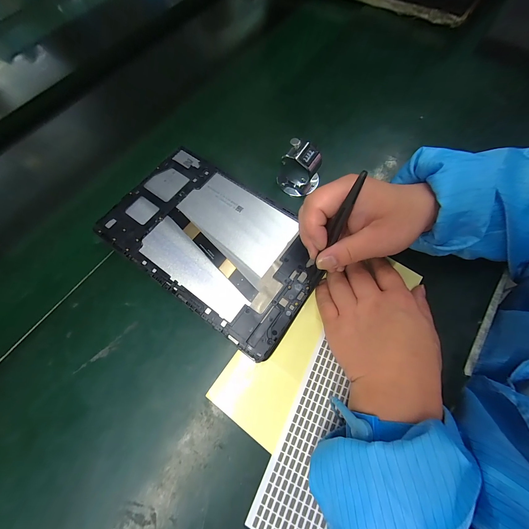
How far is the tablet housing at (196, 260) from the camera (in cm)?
26.8
